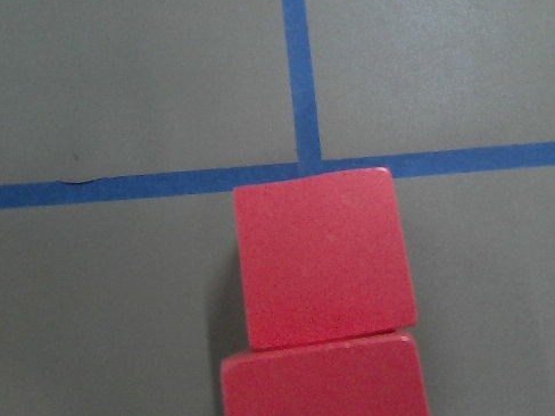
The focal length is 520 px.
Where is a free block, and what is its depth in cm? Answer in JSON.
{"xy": [322, 261], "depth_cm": 15.9}
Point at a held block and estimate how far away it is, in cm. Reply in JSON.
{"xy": [322, 408], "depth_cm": 13.7}
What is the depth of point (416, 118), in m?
0.219
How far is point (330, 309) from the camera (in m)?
0.156
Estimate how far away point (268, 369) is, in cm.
14.0
